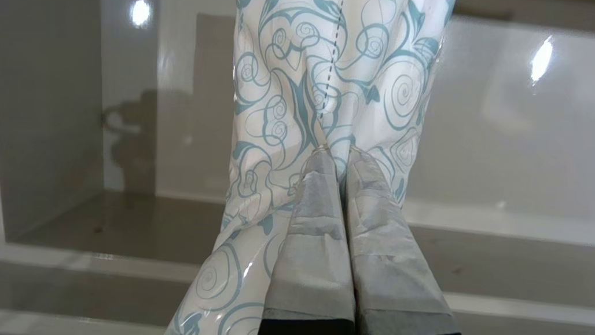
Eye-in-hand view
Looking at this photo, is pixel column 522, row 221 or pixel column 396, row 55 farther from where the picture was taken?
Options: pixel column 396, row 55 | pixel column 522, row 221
pixel column 522, row 221
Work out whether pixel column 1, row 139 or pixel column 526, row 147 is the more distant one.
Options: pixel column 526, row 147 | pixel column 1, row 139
pixel column 526, row 147
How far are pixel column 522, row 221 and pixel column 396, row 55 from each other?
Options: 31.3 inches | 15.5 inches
15.5 inches
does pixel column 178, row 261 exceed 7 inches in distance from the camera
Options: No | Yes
Yes
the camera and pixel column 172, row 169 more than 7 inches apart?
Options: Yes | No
Yes
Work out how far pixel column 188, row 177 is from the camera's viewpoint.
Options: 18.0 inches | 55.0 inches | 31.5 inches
18.0 inches
